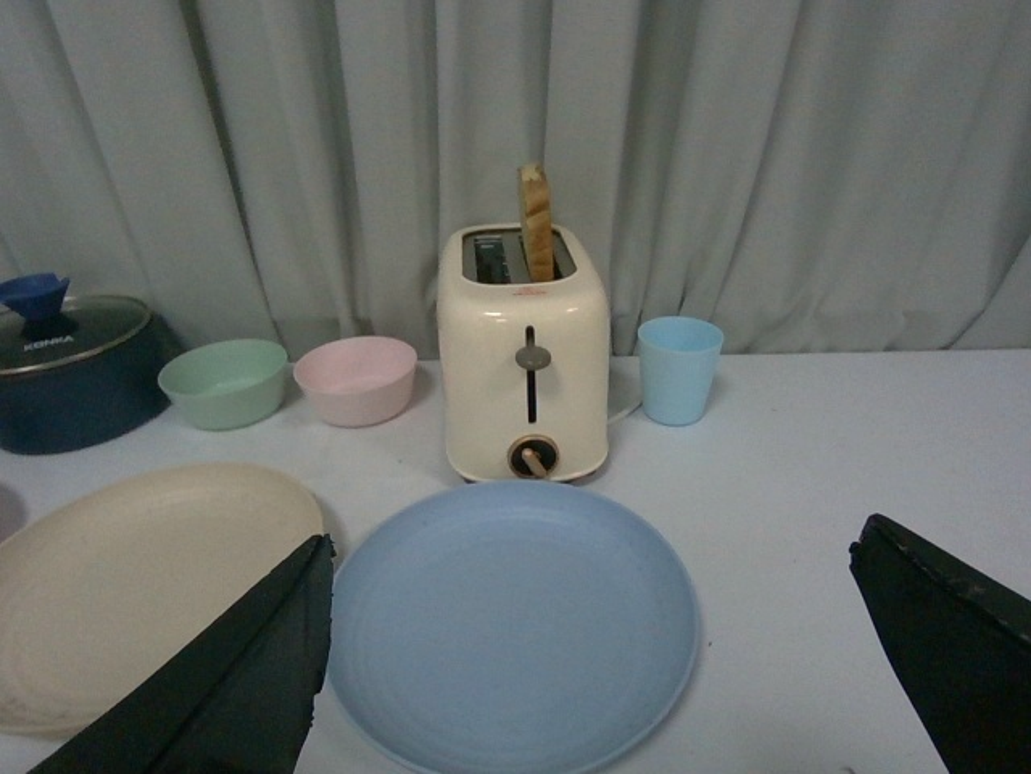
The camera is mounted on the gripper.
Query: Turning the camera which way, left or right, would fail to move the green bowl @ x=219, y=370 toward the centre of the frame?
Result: right
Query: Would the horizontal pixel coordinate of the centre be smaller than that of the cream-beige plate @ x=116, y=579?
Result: no
